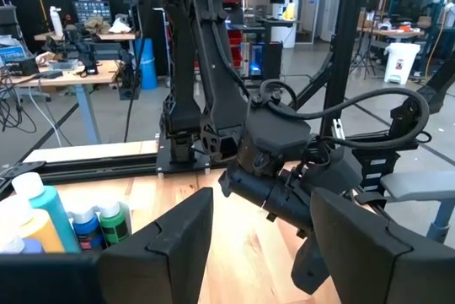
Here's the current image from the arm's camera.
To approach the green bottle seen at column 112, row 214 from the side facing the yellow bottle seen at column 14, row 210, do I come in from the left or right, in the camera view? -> Left.
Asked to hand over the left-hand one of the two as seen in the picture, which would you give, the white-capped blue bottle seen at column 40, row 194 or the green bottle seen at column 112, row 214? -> The white-capped blue bottle.
